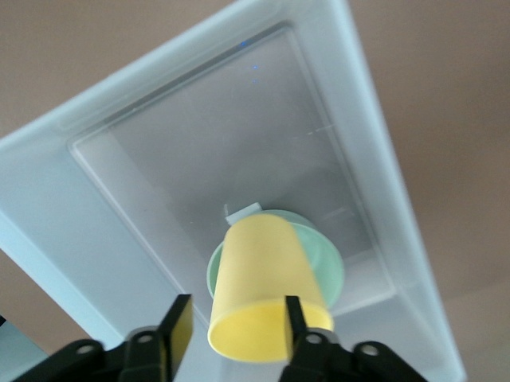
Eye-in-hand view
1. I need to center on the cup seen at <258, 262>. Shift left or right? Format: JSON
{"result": "right"}
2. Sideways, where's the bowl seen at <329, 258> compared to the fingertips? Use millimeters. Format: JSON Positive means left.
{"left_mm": -78}
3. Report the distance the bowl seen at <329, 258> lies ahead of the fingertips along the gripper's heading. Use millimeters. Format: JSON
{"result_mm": 127}
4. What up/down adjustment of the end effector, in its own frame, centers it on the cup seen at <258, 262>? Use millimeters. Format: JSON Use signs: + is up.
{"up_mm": 10}
